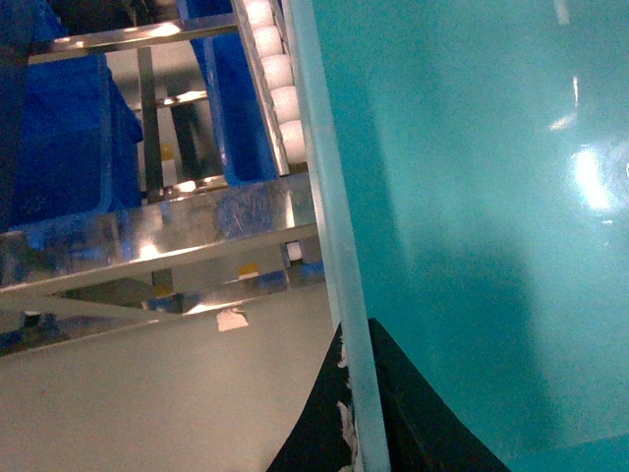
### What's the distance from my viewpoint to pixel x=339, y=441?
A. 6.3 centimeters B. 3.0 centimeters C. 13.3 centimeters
A. 6.3 centimeters

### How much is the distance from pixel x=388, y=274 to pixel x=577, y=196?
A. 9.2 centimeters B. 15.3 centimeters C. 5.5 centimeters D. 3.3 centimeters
A. 9.2 centimeters

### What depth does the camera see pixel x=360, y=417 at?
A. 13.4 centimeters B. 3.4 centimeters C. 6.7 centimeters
C. 6.7 centimeters

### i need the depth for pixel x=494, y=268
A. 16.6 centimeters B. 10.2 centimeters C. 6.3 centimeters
A. 16.6 centimeters

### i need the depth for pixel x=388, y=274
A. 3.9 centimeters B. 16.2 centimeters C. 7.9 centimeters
B. 16.2 centimeters

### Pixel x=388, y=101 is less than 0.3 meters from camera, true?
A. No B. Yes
B. Yes

